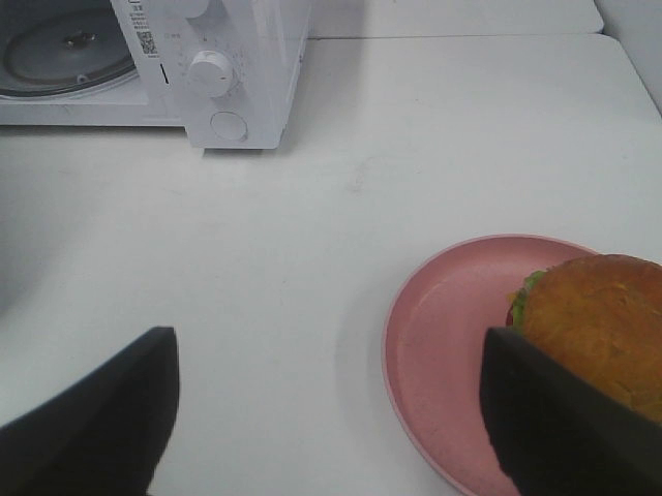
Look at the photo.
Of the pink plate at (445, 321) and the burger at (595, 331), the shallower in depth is the burger.
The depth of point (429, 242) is 453 millimetres.
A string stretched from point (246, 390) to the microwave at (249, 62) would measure 276 millimetres.
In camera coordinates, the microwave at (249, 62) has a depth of 456 millimetres.
